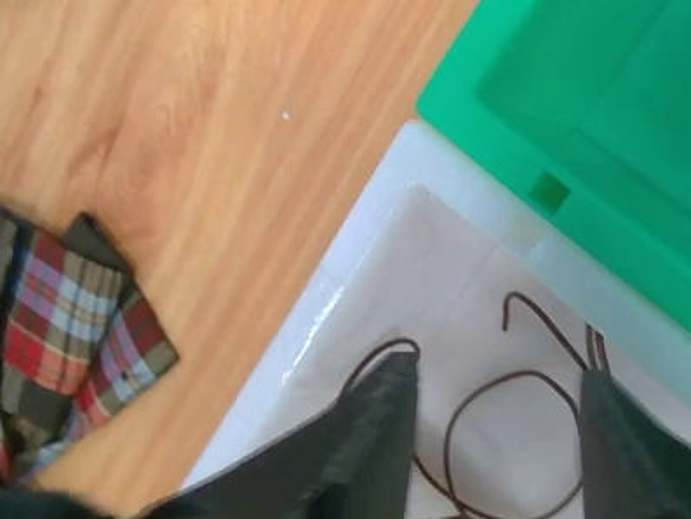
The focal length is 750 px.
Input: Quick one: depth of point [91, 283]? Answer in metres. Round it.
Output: About 0.31 m
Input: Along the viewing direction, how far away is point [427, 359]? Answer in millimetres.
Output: About 245 mm
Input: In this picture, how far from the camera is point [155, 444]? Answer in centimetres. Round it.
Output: About 32 cm
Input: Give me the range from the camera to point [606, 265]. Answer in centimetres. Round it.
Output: About 14 cm
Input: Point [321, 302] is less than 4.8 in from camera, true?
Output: No
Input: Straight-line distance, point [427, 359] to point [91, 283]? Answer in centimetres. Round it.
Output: About 14 cm
